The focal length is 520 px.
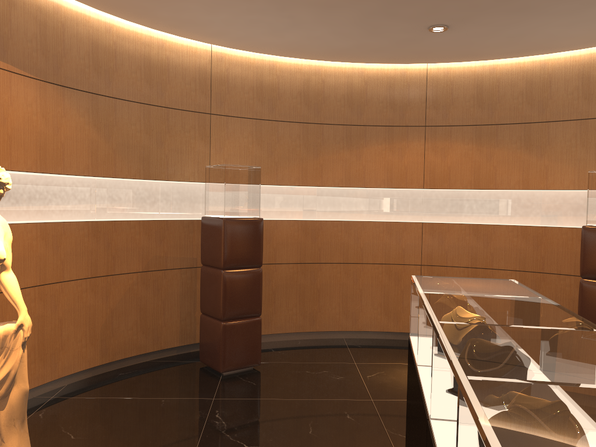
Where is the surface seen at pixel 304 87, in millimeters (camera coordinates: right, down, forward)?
(72, -1605, 6068)

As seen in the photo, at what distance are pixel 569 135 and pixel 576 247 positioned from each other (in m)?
1.21

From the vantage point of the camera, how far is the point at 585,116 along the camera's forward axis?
5447mm

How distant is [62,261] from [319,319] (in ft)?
9.95

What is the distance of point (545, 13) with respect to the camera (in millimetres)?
4406

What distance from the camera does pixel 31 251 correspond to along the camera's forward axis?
4136mm

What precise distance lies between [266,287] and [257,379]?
4.57 ft

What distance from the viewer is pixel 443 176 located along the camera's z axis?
6131 millimetres

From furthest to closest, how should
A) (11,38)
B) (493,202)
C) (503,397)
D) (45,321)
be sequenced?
(493,202), (45,321), (11,38), (503,397)

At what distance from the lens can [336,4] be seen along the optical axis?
431 cm

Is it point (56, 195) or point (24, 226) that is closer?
point (24, 226)

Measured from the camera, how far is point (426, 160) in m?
6.16

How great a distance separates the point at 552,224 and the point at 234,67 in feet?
12.8

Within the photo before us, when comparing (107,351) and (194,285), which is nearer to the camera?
(107,351)

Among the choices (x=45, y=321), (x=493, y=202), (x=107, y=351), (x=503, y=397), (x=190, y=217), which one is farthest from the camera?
(x=493, y=202)

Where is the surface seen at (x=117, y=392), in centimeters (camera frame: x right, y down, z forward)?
(-154, 145, 442)

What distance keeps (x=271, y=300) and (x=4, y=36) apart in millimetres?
3698

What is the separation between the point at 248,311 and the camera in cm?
499

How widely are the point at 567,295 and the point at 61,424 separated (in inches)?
198

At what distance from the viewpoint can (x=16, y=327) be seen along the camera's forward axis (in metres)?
3.04

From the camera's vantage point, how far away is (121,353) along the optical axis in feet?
16.4

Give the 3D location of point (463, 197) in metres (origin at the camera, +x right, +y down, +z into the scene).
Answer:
(1.95, -0.31, 6.08)
